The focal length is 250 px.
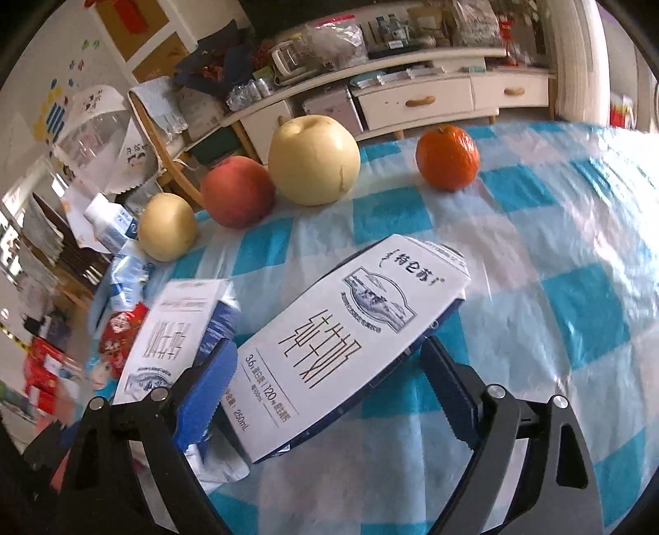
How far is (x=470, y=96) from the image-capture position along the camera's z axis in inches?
33.13

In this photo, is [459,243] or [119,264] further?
[119,264]

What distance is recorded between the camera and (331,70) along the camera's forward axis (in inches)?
33.37

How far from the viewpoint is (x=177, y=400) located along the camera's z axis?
0.208ft

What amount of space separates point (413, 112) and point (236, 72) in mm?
856

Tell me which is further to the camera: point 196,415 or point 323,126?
point 323,126

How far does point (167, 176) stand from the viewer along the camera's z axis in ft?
3.395

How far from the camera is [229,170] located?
20.8cm

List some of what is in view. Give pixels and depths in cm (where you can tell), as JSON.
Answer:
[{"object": "milk carton", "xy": [342, 342], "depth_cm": 10.5}, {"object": "checked table", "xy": [556, 255]}]

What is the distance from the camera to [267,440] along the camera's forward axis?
8.8 centimetres

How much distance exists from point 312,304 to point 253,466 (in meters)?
0.100

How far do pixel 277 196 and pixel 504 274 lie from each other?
22.4cm

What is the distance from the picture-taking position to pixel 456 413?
0.224 ft

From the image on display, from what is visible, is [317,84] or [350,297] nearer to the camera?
[350,297]

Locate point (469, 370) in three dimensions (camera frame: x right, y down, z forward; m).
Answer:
(0.050, 0.036, 0.078)

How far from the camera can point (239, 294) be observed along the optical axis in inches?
7.47

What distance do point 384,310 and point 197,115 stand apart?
1489 mm

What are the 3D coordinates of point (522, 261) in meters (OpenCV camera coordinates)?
(0.114, -0.006, 0.120)
